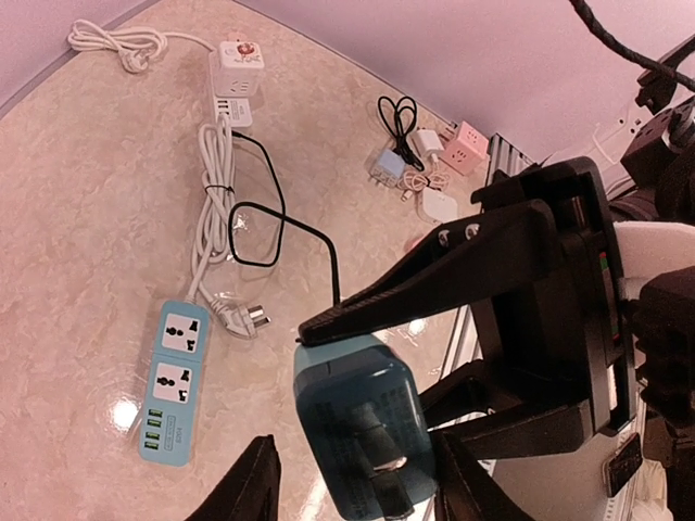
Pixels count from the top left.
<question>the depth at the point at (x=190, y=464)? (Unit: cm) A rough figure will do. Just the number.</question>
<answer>32</answer>
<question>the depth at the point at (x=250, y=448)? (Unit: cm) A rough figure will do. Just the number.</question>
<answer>8</answer>
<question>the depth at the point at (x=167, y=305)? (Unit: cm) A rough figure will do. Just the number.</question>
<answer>35</answer>
